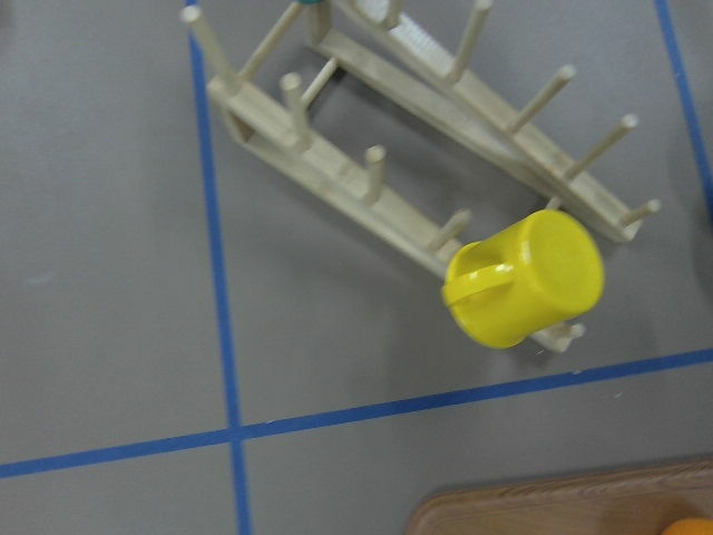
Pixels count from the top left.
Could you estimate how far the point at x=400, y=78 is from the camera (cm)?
39.7 cm
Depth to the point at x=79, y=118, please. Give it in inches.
16.2 in
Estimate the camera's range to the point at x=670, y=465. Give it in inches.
15.1 in
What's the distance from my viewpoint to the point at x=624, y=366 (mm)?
393 mm
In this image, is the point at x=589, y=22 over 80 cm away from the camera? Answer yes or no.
no
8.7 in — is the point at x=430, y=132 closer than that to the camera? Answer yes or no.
no
